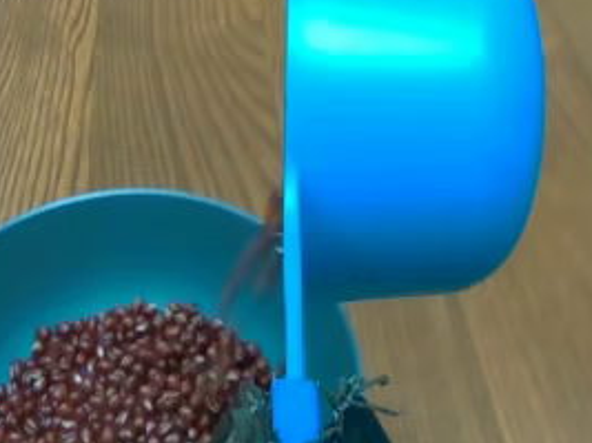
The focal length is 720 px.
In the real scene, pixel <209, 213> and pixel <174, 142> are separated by 166mm, point to point.
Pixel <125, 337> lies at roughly 320mm from the camera.
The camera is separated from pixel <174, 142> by 459mm.
